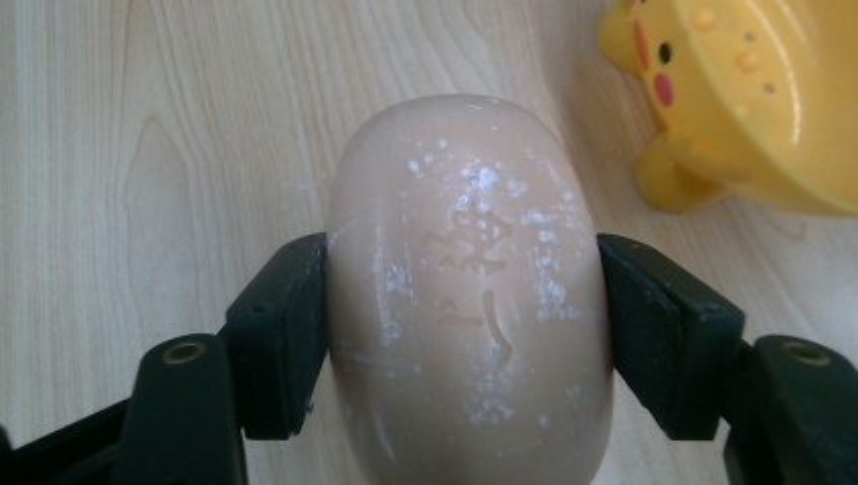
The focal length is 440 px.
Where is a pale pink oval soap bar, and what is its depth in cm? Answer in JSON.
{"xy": [468, 318], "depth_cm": 7.5}
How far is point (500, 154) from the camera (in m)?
0.085
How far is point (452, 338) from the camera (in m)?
0.074
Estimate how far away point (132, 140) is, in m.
0.159
